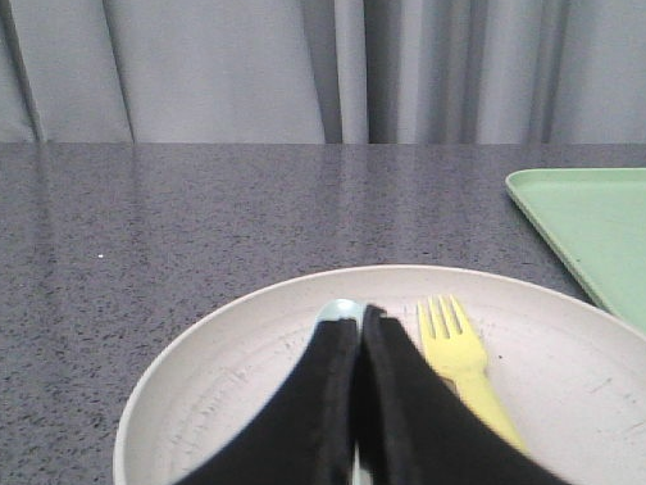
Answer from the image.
What's the as-the-crow-flies distance from the point at (174, 357) to the yellow fork at (458, 345)?
Answer: 120 millimeters
Length of the straight line joining the pale cream plate at (613, 385) and the point at (76, 344)?
Answer: 237 millimeters
Can you tell how far the pale cream plate at (613, 385) is from the camera?
Answer: 249 millimeters
The yellow fork at (458, 345) closer than 100 millimeters to the lens?
Answer: No
what is distance of the point at (174, 357) to the camera
Answer: 248 millimeters
What's the range from the camera to the point at (576, 64)?
Answer: 625 millimeters
How much is the distance from the point at (337, 447) to the point at (187, 335)?
Answer: 186 millimeters
